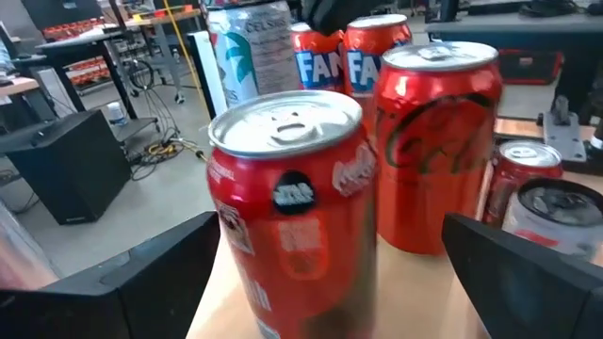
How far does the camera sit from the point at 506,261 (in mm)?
77

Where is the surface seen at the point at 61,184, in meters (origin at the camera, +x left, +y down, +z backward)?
(1.450, 0.070, -1.805)

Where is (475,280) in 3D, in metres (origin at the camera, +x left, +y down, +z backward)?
(-0.051, 0.032, -0.089)

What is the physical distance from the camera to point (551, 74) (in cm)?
282.8

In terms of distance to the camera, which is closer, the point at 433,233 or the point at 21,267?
the point at 21,267

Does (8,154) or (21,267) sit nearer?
(21,267)

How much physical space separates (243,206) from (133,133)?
313.6 cm

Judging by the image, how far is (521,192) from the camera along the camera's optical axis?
22.9 centimetres

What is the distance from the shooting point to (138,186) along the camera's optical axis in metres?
2.288

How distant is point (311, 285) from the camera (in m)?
0.114

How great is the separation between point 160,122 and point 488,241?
355.9 cm

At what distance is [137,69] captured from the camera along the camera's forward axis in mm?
3301

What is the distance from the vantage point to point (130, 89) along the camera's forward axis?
3468 mm

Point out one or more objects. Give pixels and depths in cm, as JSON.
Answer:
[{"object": "taller red can", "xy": [435, 141], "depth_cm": 15.0}, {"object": "red Coca-Cola can", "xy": [293, 203], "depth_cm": 9.6}]

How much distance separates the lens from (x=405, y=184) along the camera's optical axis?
0.169 meters

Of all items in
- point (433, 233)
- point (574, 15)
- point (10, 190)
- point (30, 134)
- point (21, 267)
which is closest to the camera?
point (21, 267)

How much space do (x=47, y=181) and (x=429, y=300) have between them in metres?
2.272

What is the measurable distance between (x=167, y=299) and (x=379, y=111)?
0.441 ft
